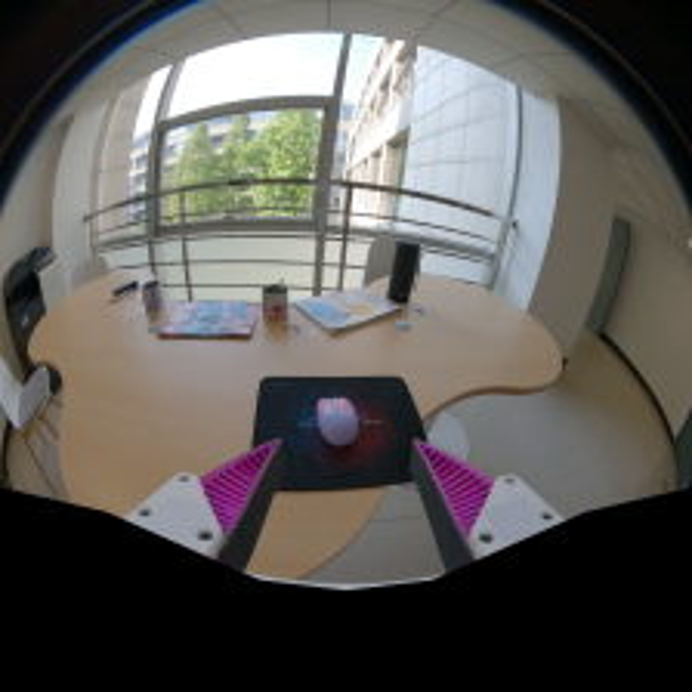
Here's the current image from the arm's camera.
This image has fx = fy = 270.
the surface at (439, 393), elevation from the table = 0 mm
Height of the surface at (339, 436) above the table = 26 mm
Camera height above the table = 367 mm
